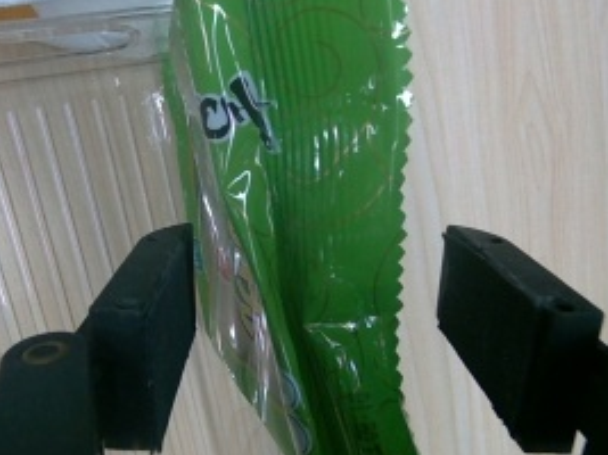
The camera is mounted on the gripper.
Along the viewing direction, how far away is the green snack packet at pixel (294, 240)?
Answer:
The camera is separated from the green snack packet at pixel (294, 240) by 3 inches.
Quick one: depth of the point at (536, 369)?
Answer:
The camera depth at the point at (536, 369) is 3 inches.
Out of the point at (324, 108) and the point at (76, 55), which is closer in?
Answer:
Of the point at (324, 108) and the point at (76, 55), the lower depth value goes to the point at (324, 108).
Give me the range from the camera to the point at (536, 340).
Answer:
The range from the camera to the point at (536, 340) is 3 inches.
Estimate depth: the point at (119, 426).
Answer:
The point at (119, 426) sits 3 inches from the camera.
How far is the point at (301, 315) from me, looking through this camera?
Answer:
The point at (301, 315) sits 3 inches from the camera.
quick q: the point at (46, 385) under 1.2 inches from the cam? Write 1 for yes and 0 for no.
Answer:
0
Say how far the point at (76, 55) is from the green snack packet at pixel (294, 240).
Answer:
A straight line from the point at (76, 55) to the green snack packet at pixel (294, 240) would be 6 inches long.
